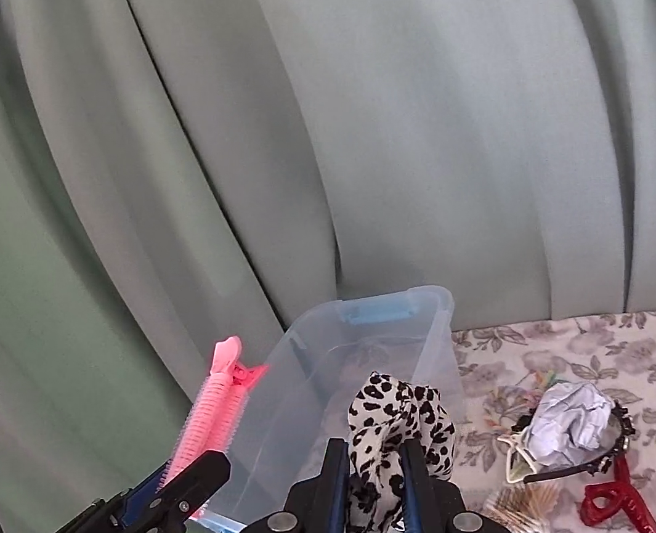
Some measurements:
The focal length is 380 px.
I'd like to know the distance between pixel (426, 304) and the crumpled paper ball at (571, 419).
0.196m.
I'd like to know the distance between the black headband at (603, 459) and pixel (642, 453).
0.076m.
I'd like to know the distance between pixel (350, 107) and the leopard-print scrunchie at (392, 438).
0.349m.
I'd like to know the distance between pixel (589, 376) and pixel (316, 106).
0.442m.
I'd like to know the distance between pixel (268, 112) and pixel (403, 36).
0.181m.
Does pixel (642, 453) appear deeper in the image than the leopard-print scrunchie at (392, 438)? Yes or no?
Yes.
